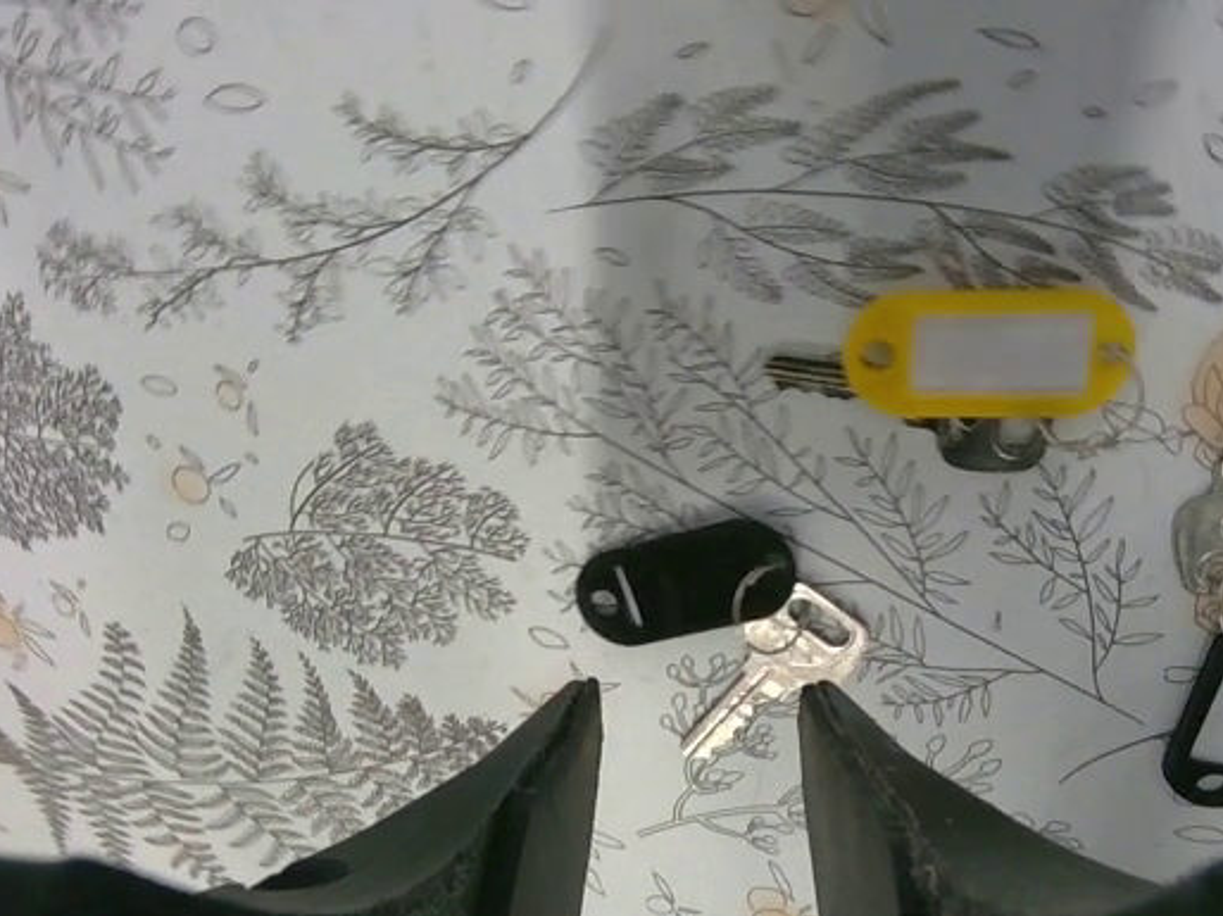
Need the yellow tag's length. Roughly is fine. Answer: 2 inches.
Which of the two, the small silver key @ (810, 641) or the yellow tag, is further from the camera? Answer: The small silver key.
For a 2 inches opening, is the yellow tag narrow enough? Yes or no? Answer: Yes.
